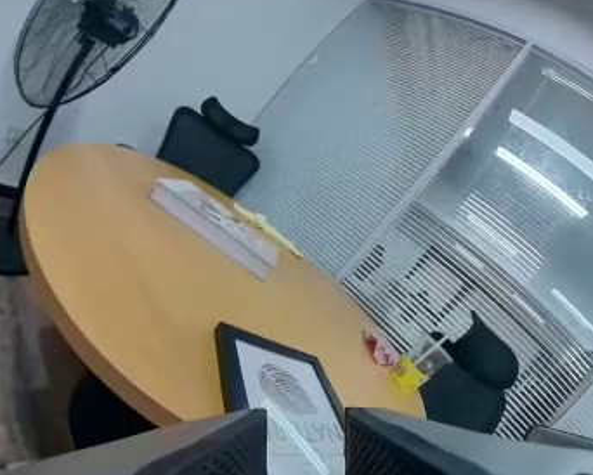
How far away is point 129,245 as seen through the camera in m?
0.28

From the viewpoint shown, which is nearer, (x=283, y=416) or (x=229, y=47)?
(x=283, y=416)

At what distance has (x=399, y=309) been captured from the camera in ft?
3.32

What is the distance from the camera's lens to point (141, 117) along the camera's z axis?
1274 millimetres

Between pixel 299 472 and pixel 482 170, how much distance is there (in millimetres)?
1251

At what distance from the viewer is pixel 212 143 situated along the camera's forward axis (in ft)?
4.30

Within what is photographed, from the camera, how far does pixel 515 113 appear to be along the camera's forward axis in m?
0.96

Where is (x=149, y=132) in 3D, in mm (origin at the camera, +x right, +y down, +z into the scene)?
(-804, -601, 1337)

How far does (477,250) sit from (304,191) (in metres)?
0.83

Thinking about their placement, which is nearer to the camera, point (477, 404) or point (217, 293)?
point (217, 293)

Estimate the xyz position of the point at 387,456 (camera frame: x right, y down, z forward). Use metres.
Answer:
(0.028, 0.065, 0.059)

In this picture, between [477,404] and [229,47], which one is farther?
[229,47]

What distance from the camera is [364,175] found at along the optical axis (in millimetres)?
1191

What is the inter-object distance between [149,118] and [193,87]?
29.0cm

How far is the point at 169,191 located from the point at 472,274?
106.3 cm

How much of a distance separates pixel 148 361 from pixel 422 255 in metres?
1.07

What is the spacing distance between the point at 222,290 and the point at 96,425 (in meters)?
0.68

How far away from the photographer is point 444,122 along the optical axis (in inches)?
42.65

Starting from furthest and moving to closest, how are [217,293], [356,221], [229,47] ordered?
[229,47], [356,221], [217,293]

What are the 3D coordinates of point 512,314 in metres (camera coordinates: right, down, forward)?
(0.840, 0.271, 0.806)

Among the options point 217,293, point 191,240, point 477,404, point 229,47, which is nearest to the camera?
point 217,293

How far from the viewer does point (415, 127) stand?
1139 mm

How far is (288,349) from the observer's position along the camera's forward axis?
0.998ft
